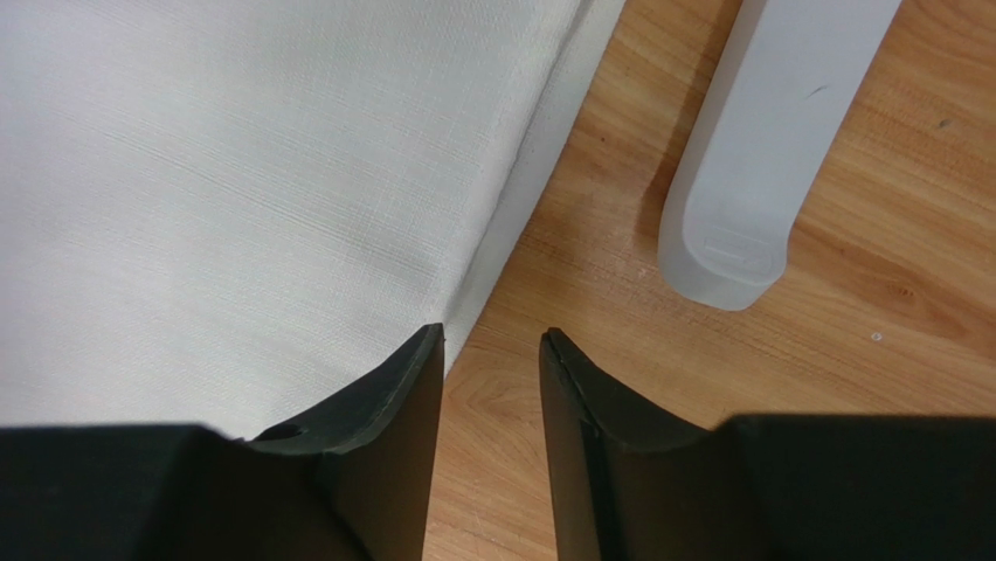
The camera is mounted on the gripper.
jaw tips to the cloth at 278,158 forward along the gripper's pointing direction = 4 cm
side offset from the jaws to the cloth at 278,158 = left by 6 cm
